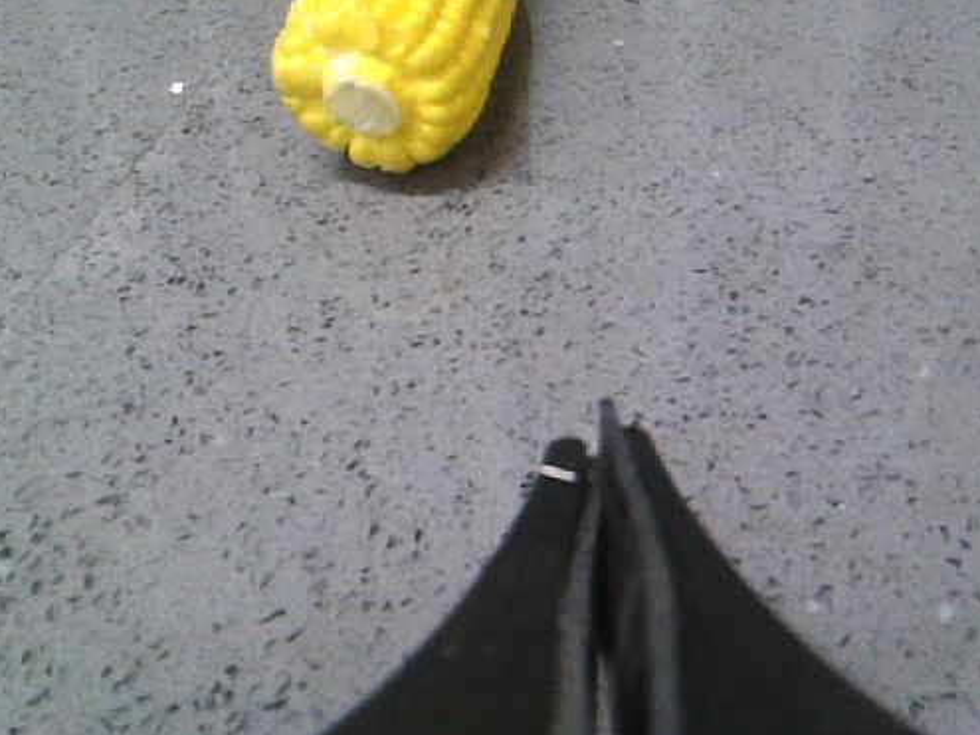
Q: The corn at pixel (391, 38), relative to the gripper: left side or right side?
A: Left
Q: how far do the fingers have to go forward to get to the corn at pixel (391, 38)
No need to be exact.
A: 0.12 metres
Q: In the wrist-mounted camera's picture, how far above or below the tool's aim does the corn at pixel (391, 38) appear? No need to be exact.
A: Up: 0.04 metres
